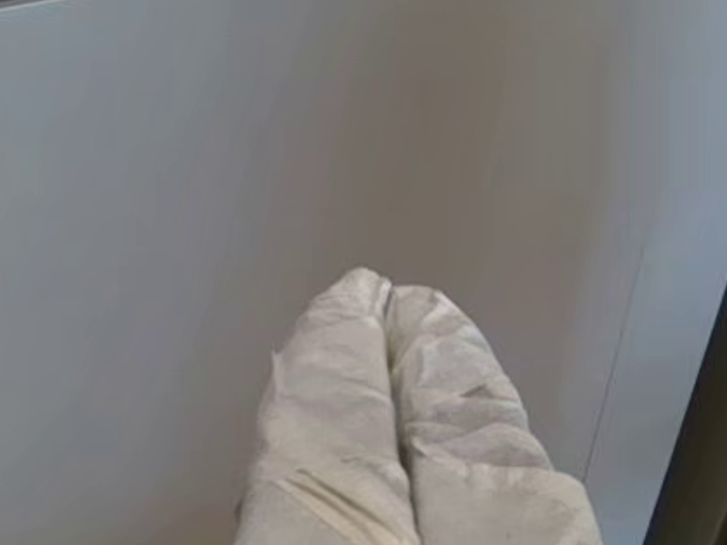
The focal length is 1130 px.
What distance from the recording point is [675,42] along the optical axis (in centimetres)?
48.2

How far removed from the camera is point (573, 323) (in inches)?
21.95

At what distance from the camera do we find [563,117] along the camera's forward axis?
473mm

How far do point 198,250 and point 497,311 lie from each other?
6.35 inches

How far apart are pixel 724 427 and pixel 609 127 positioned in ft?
0.90

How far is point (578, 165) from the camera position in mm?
494

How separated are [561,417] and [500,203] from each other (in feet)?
0.54

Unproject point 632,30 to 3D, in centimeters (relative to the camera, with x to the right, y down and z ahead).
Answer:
(10.4, -9.3, 46.6)

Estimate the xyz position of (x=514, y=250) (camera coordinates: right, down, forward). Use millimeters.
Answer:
(65, -8, 505)

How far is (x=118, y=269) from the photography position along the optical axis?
40.4cm

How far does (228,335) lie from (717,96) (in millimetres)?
238

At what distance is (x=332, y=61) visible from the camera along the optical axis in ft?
1.32

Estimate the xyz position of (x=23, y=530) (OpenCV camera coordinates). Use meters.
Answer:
(-0.140, 0.106, 0.455)

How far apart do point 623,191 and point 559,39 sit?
0.322 feet

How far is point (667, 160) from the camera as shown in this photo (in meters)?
0.52

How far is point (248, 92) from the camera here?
1.282 feet

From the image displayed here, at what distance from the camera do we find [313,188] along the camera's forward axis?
42.8 centimetres
